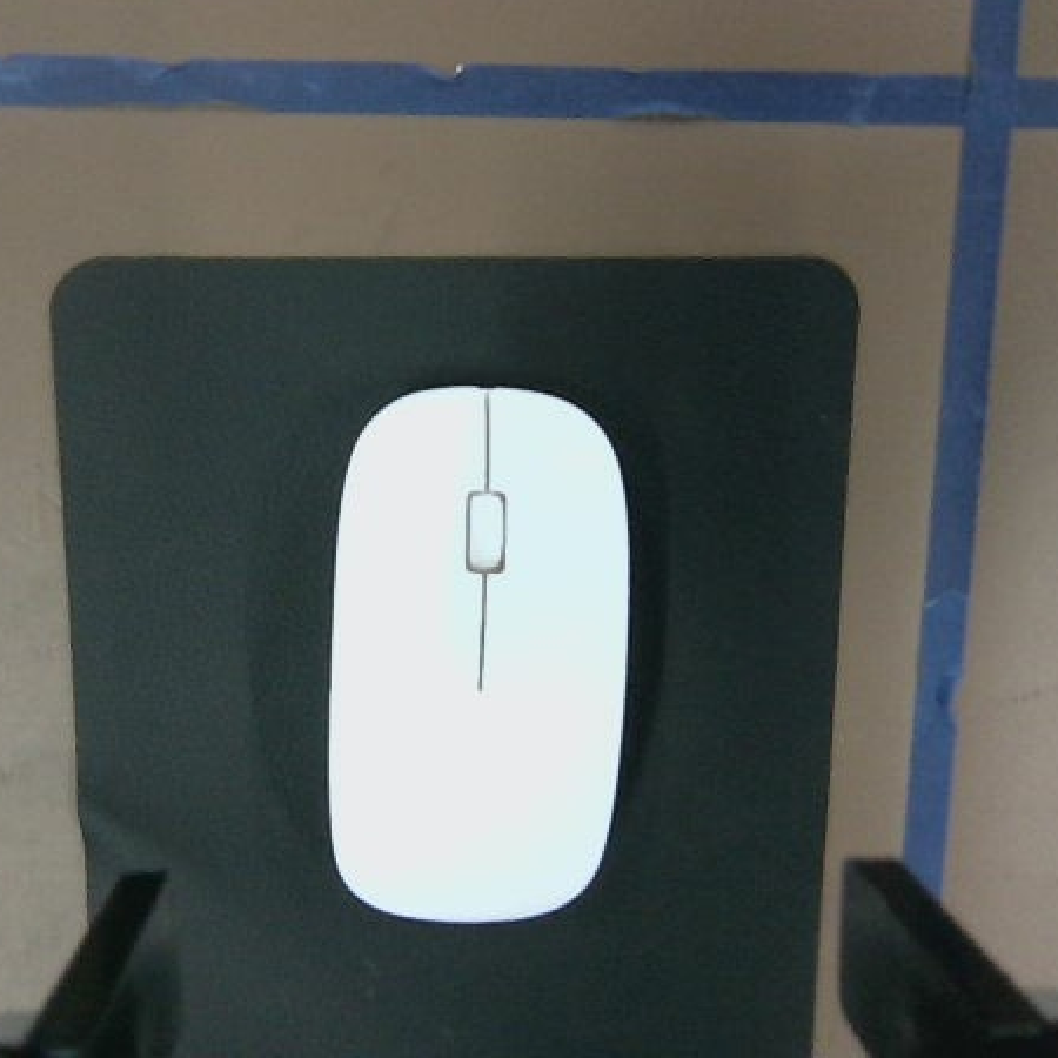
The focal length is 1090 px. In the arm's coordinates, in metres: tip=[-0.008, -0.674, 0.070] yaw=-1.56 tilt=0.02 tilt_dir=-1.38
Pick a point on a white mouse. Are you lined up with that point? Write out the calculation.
White mouse: pixel (480, 647)
Where the gripper would land: (477, 759)
Gap right in the image ≈ 0.001 m
Gap up in the image ≈ 0.023 m
Image right, in the arm's axes = (cos(yaw), sin(yaw)) = (cos(-1.56), sin(-1.56)) = (0.011, -1.000)
Image up, in the arm's axes = (-sin(yaw), cos(yaw)) = (1.000, 0.011)
Move = gap right · image right + gap up · image up = 0.001 · (0.011, -1.000) + 0.023 · (1.000, 0.011) = (0.023, -0.001) m
Goal = tip + move = (-0.008, -0.674) + (0.023, -0.001) = (0.015, -0.675) m
Length of the move = √(0.023² + (-0.001)²) = 0.023 m
Lined up (within 0.02 m)? 0.023 ≥ 0.02, so no
